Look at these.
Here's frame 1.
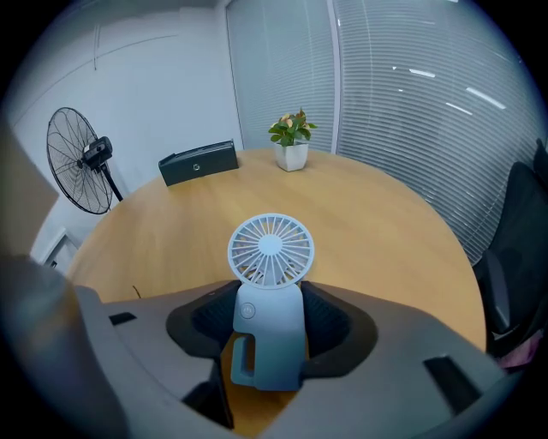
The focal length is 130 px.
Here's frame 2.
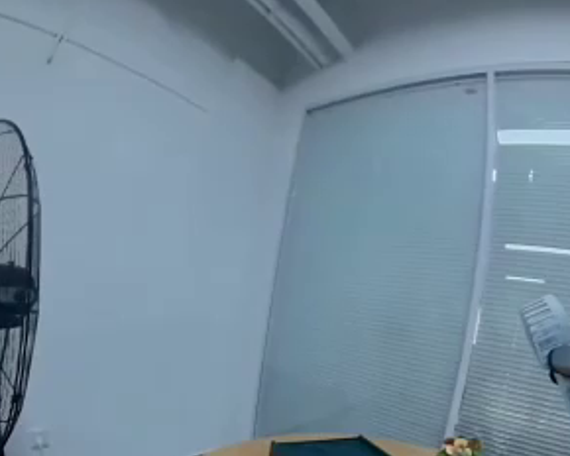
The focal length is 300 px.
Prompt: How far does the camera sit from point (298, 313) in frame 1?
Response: 8cm

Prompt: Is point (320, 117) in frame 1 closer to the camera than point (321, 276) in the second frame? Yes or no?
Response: yes

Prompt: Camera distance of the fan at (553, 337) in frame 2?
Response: 18cm

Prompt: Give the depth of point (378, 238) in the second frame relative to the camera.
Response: 139cm

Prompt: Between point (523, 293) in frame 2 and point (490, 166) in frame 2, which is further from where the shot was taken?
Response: point (490, 166) in frame 2

